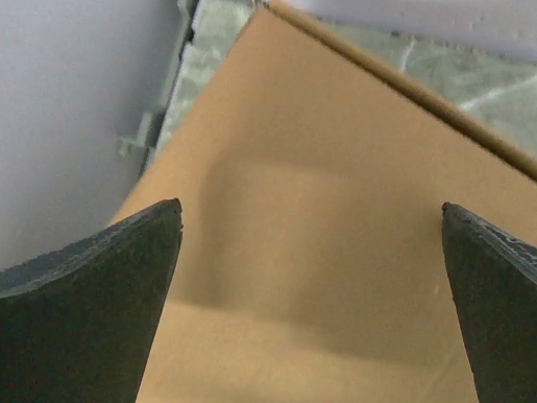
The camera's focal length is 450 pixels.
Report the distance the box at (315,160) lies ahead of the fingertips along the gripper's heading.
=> 1.8cm
